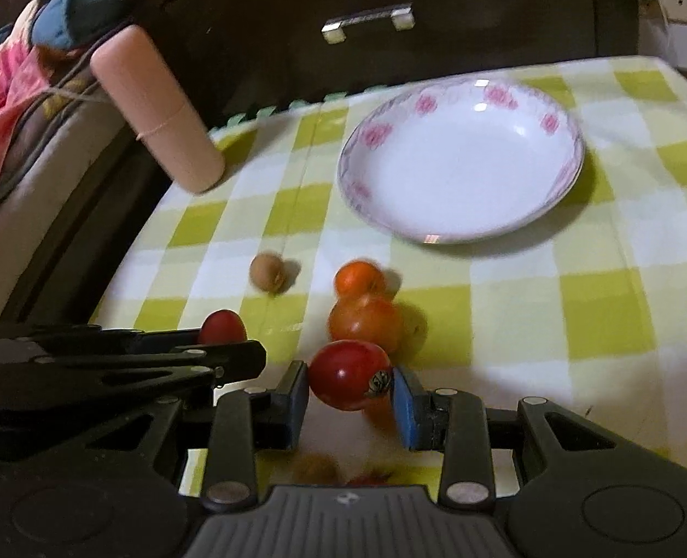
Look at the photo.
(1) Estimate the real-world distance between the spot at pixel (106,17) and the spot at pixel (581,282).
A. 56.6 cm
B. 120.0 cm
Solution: A. 56.6 cm
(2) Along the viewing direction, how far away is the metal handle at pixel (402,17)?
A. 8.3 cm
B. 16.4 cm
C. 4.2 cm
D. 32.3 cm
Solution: D. 32.3 cm
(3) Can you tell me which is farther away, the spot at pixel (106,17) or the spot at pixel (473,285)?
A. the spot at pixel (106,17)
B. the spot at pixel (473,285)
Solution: A. the spot at pixel (106,17)
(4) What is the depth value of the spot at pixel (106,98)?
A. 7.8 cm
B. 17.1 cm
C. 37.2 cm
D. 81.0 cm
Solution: C. 37.2 cm
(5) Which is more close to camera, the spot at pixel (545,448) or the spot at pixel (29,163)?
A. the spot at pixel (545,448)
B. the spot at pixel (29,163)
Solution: A. the spot at pixel (545,448)
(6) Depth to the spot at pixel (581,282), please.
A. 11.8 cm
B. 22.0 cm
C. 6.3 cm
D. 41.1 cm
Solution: B. 22.0 cm
